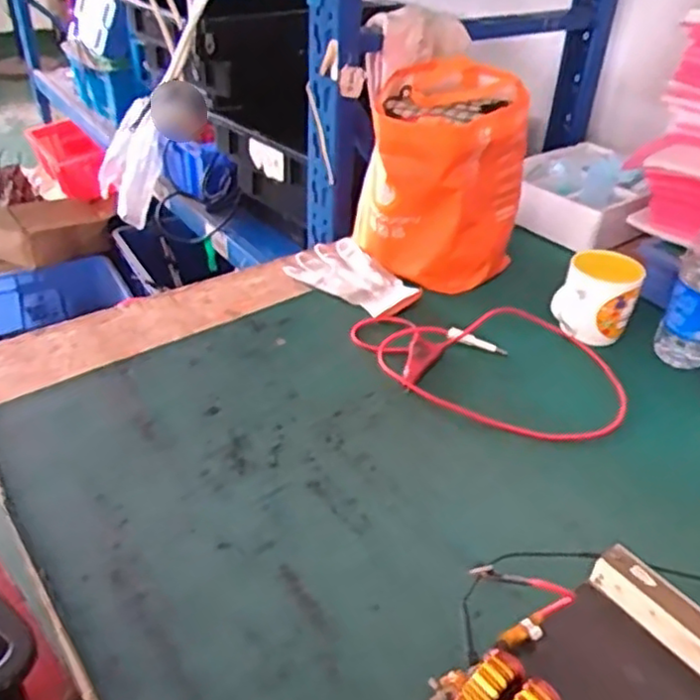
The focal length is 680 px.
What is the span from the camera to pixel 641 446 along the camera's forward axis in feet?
2.259

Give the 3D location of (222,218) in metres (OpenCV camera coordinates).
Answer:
(-0.275, -0.284, 1.471)

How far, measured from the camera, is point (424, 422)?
0.703m

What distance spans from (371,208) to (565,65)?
624 millimetres

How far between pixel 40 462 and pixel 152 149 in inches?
40.72

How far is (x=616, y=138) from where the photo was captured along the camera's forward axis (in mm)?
1285

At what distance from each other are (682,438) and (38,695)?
628 mm

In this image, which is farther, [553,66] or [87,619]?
[553,66]

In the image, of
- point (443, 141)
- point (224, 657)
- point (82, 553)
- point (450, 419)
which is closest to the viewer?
point (224, 657)

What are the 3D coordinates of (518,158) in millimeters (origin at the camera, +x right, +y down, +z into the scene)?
(217, -247, 877)

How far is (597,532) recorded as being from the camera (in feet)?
1.950

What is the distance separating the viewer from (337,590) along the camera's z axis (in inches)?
20.98

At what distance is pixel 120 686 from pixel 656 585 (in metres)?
0.393

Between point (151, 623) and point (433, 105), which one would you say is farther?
point (433, 105)

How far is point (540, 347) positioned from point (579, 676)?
401 millimetres

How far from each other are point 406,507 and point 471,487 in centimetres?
6.7

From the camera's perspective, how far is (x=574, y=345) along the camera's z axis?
809mm

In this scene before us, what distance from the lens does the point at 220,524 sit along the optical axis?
581 mm

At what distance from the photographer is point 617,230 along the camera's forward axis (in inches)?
38.78

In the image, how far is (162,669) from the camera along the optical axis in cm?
47.7

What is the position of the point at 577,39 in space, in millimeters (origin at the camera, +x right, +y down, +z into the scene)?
(408, -557, 1219)

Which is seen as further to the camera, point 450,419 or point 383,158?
point 383,158

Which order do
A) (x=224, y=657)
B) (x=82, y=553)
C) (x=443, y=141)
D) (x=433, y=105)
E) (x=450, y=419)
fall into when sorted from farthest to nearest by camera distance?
1. (x=433, y=105)
2. (x=443, y=141)
3. (x=450, y=419)
4. (x=82, y=553)
5. (x=224, y=657)
